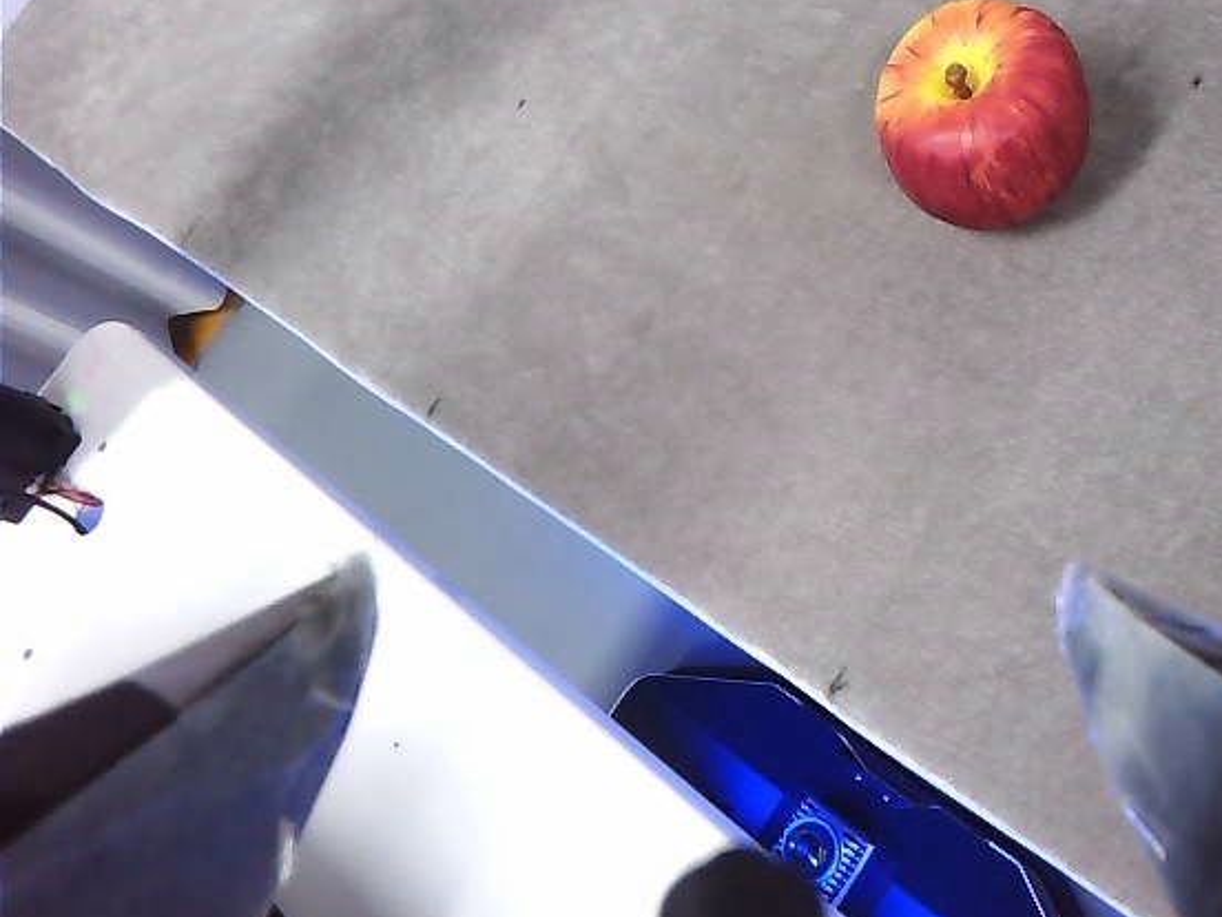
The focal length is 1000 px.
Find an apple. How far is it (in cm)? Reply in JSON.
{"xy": [981, 96], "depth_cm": 32.1}
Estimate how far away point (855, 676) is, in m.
0.332
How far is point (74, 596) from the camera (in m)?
0.481
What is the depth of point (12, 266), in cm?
149.5
